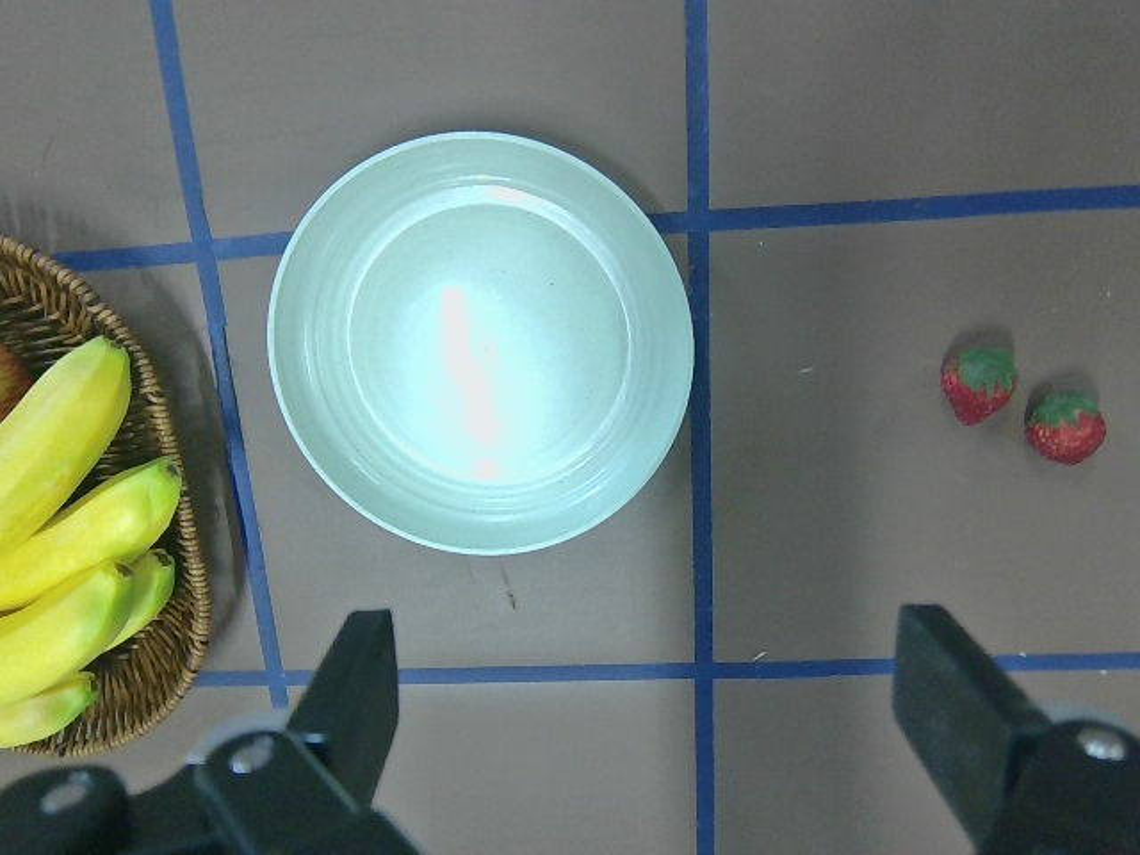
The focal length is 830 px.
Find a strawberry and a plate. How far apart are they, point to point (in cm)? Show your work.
Strawberry: pixel (980, 378), depth ≈ 37.3 cm
Plate: pixel (481, 325), depth ≈ 39.5 cm
Offset in the image plane ≈ 22.7 cm
Depth offset = 39.5 - 37.3 = 2.2 cm
Total distance = sqrt(offset in the image plane^2 + depth offset^2) = sqrt(22.7^2 + 2.2^2) = 22.8 cm
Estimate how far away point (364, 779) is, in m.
0.12
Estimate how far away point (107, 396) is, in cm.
36.1
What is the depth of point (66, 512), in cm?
37.6
